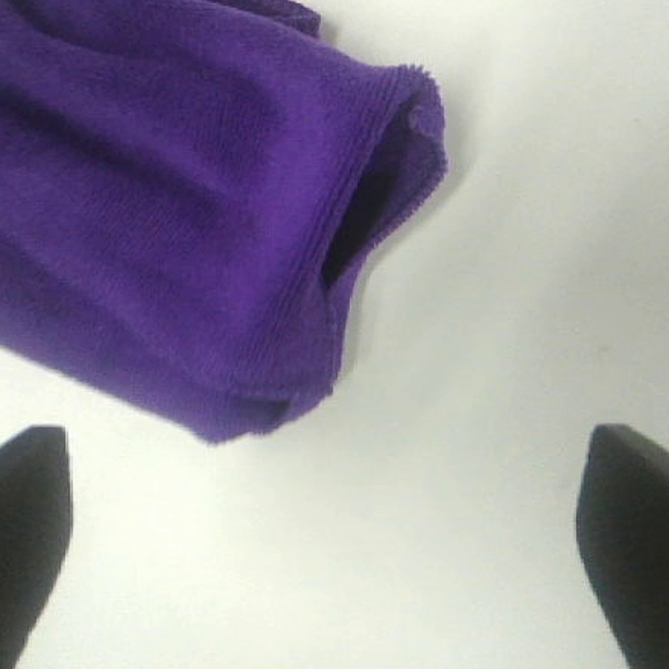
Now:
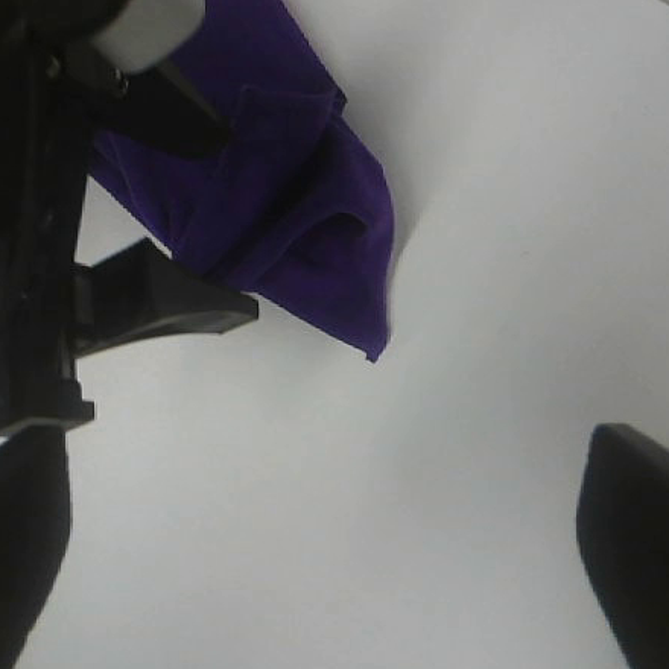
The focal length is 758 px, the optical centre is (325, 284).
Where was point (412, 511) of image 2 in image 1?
out of view
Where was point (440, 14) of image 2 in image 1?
out of view
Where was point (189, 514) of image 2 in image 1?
out of view
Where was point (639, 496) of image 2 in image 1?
on the gripper
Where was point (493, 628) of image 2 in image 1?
out of view
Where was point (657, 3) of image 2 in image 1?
out of view
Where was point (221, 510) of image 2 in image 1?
out of view
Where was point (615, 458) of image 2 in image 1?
on the gripper
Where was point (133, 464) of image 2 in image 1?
out of view
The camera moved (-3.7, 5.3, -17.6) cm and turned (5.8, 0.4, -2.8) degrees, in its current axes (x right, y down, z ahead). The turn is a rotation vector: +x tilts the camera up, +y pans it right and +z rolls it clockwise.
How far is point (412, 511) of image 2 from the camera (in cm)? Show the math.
Same point in image 1: out of view, so can't triangulate
Depth by eye ≈ 36.4 cm
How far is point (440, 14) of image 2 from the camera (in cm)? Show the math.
Same point in image 1: out of view, so can't triangulate
Depth by eye ≈ 37.1 cm
